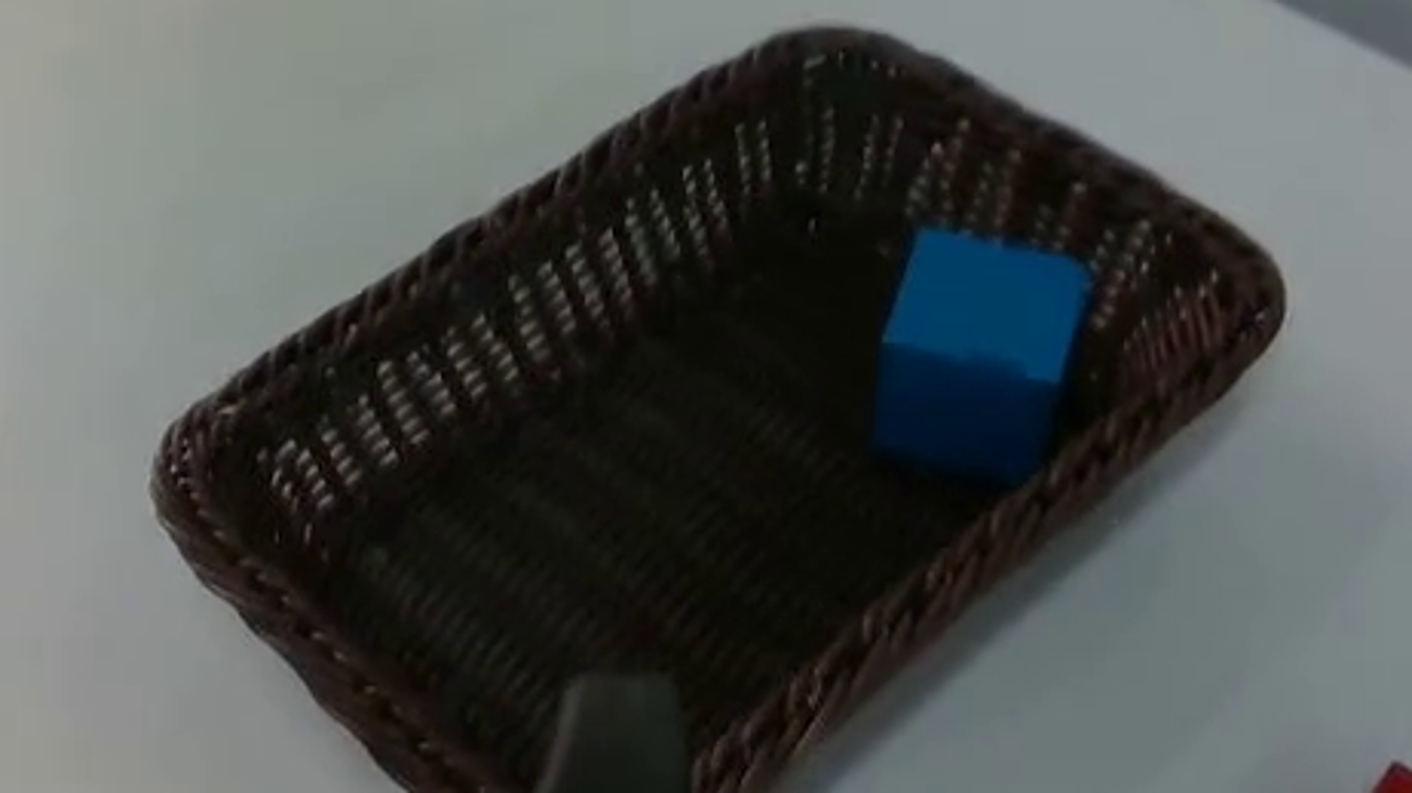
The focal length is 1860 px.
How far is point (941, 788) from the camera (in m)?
0.522
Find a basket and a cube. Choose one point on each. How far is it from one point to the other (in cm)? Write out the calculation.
Basket: pixel (350, 399), depth ~ 55.9 cm
Cube: pixel (981, 350), depth ~ 54.0 cm
Difference across the image ~ 18.5 cm
Depth difference = 55.9 - 54.0 = 1.9 cm
Distance = sqrt(difference across the image**2 + depth difference**2) = sqrt(18.5**2 + 1.9**2) = 18.6 cm
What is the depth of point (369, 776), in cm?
53.0
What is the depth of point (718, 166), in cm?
62.9
